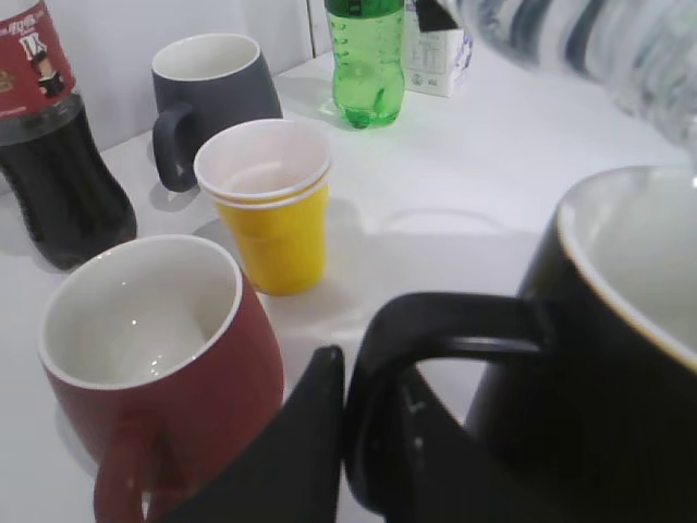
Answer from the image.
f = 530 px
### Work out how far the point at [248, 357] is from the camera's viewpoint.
209 millimeters

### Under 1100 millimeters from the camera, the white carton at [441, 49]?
yes

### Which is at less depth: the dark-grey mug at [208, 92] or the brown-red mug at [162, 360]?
the brown-red mug

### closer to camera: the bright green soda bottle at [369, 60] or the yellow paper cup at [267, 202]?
the yellow paper cup

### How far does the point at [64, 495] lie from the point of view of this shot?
238 millimeters

